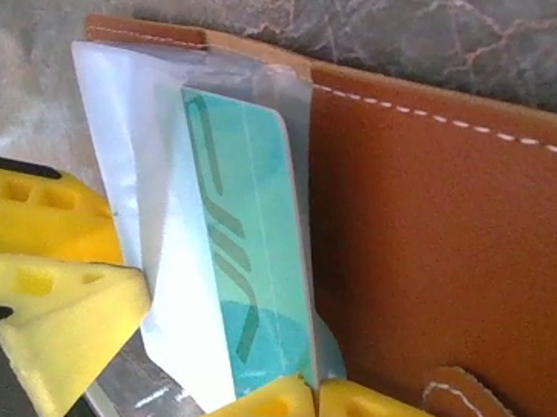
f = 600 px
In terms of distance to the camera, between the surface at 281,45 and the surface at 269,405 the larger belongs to the surface at 281,45.
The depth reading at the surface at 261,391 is 0.086 meters.
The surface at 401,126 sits 0.078 meters from the camera.
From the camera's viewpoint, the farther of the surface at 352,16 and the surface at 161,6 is the surface at 161,6.
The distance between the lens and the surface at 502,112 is 0.066 meters.
